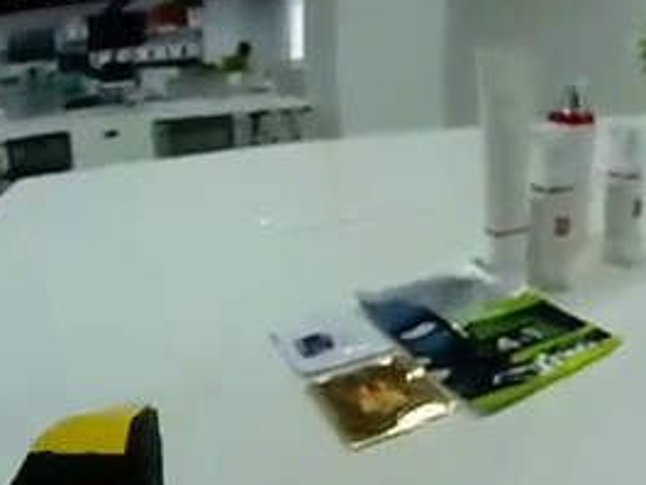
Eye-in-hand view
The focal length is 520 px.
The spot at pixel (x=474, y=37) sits 370.6cm from the camera.
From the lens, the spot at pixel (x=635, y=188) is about 38.2cm away.
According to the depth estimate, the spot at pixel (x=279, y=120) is 318.5cm from the camera.
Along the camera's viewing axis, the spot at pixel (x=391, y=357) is 32.0cm out.
